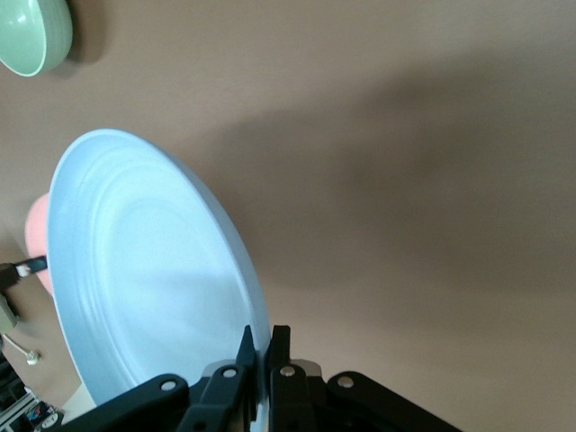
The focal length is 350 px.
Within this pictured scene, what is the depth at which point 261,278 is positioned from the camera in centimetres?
39.9

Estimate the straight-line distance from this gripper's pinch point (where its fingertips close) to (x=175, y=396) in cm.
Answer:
6.4

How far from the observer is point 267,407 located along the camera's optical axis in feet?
0.423

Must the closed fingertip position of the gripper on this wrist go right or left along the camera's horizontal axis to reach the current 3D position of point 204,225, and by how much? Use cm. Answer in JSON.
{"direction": "left", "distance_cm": 3.3}

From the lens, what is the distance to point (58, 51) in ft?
1.281

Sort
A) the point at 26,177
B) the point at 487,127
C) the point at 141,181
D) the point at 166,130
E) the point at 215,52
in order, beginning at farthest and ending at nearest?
the point at 26,177 > the point at 166,130 > the point at 215,52 > the point at 487,127 > the point at 141,181

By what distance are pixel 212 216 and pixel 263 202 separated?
0.222 m

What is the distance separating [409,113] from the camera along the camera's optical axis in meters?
0.257

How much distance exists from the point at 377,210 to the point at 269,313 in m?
0.193

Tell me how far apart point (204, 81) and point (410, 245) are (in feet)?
0.800

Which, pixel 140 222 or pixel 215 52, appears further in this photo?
pixel 215 52

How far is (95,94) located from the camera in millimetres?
419

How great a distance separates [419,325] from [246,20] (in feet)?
1.031

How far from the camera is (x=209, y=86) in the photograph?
331mm

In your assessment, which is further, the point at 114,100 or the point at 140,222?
the point at 114,100

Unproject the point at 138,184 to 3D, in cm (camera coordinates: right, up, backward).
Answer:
(-8.3, 1.8, -18.9)

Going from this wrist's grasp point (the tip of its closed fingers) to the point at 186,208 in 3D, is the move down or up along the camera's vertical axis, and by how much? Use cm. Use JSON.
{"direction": "up", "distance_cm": 6.4}

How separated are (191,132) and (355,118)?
17.9 centimetres

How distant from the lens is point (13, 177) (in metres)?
0.626

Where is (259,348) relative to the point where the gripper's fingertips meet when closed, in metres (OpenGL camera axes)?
(-0.001, 0.009, 0.031)

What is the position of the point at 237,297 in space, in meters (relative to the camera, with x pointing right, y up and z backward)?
(-0.027, -0.041, -0.179)

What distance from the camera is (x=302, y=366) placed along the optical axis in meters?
0.125

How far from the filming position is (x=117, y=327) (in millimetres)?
240

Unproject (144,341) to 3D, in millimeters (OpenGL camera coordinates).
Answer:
(-98, -83, -232)

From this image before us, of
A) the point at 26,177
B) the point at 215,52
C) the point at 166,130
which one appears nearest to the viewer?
the point at 215,52

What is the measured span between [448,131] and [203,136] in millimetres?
231
